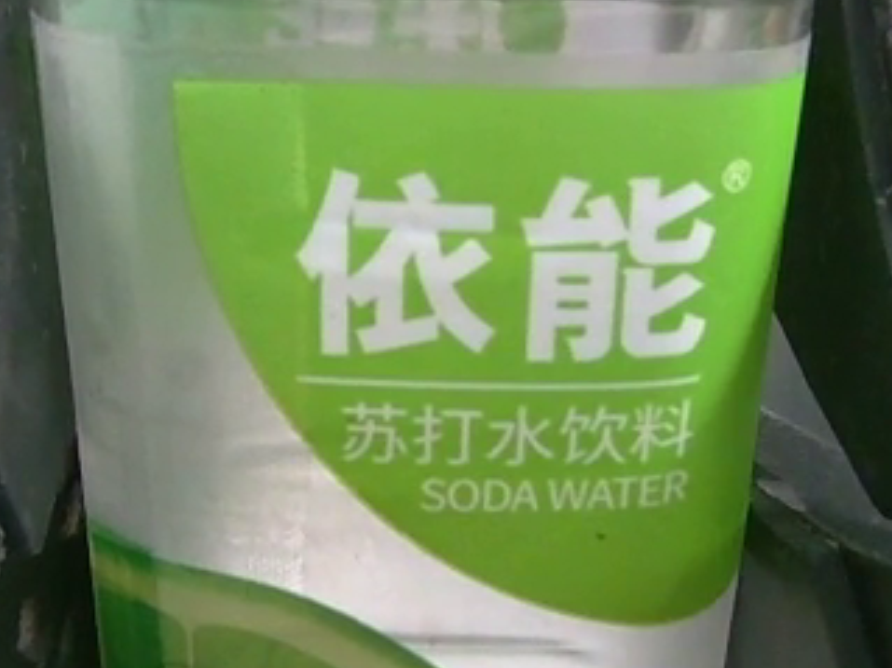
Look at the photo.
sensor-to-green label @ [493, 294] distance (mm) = 68
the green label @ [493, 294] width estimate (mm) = 36
